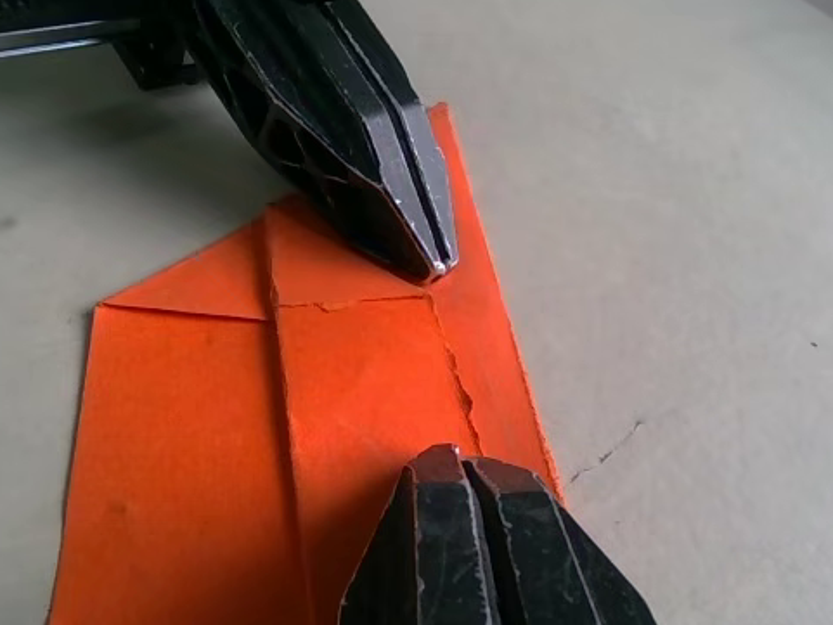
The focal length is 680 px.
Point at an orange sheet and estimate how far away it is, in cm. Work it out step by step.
Location: (269, 378)
Opposite edges: (50, 618), (515, 349)
Size in pixels = √((515 - 50)² + (618 - 349)²) = 537 px
Actual size ≈ 8.4 cm
Distance from the camera = focal length · actual size / size in pixels = 680 · 8.4 / 537 = 10.6 cm
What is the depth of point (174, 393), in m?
0.109
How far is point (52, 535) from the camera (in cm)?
9.3
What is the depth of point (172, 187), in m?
0.138
